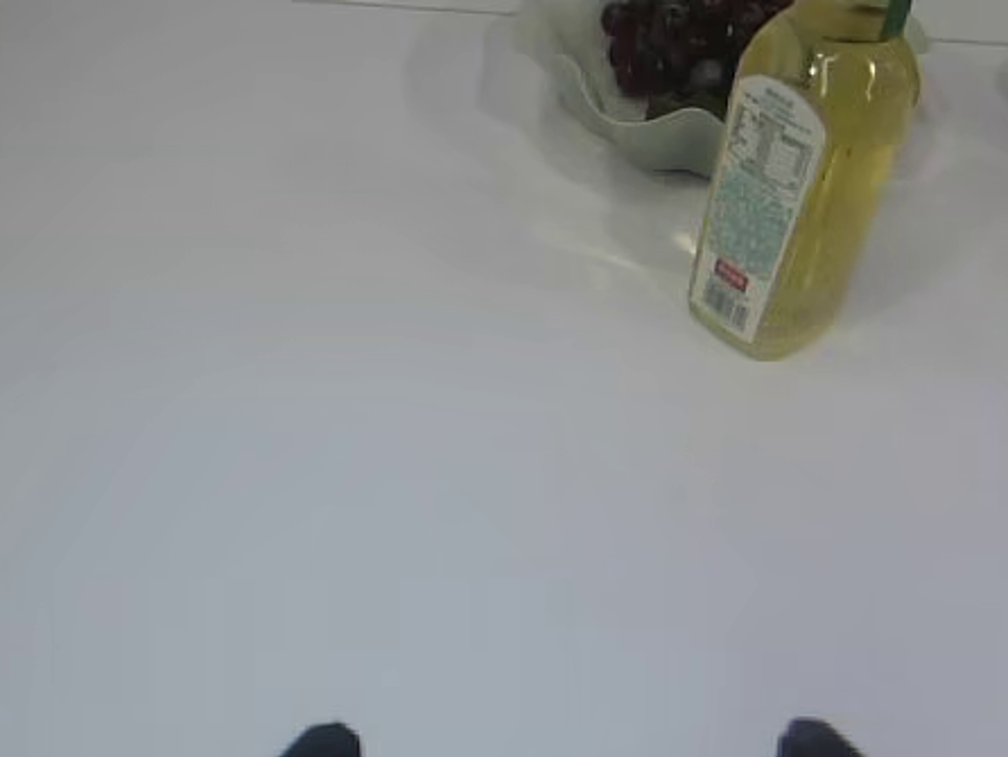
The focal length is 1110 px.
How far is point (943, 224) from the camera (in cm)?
54.3
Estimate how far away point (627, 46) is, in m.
0.556
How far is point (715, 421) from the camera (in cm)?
45.3
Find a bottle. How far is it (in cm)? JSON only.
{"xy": [828, 80], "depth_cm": 38.1}
